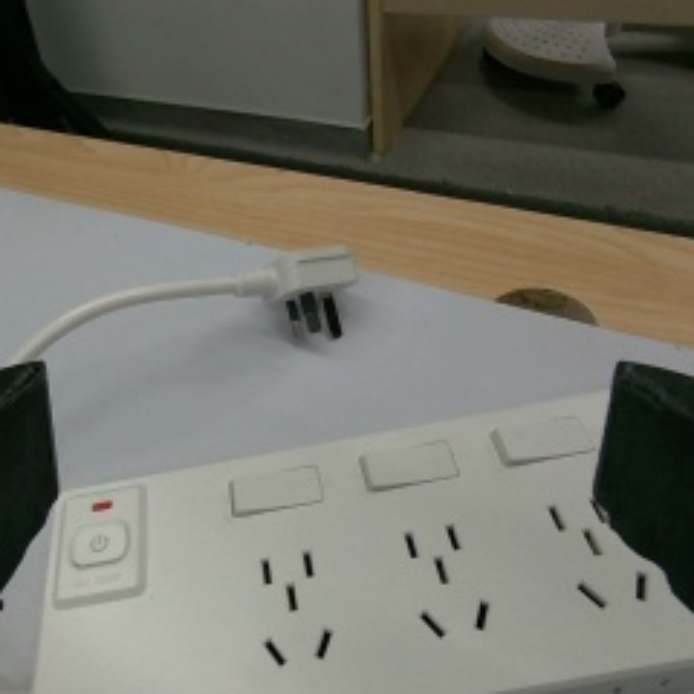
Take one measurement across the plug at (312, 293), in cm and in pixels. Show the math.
True span ≈ 3.4 cm
Edge pixels: (312, 250), (312, 331)
Apparent span = 331 - 250 = 81 px
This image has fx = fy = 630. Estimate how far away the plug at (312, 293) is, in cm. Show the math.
Depth = focal length · true span / apparent span = 630 · 3.4 / 81 = 26.4 cm
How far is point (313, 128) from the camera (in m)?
1.54
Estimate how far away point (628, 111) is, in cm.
151.0
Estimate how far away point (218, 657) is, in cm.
17.3
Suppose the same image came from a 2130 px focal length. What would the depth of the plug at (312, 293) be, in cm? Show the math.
Depth = focal length · true span / apparent span = 2130 · 3.4 / 81 = 89.4 cm
